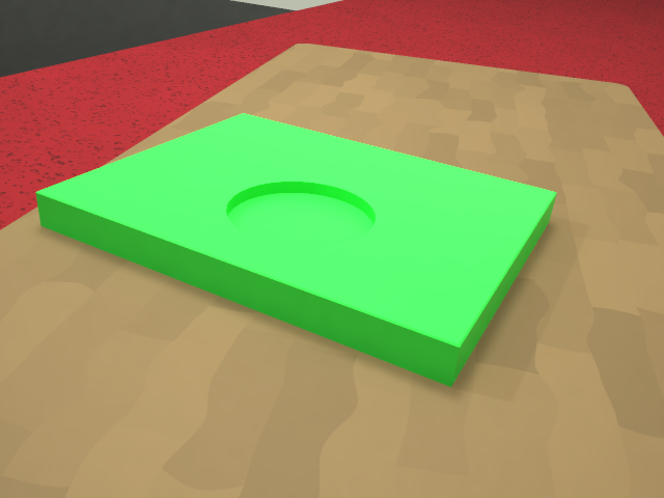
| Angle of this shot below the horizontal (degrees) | 29 deg |
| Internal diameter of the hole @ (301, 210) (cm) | 5.4 cm |
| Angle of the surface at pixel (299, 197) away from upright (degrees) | 88 deg |
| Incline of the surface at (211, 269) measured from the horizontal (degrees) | 90 deg |
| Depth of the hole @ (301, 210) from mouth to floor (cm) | 0.5 cm |
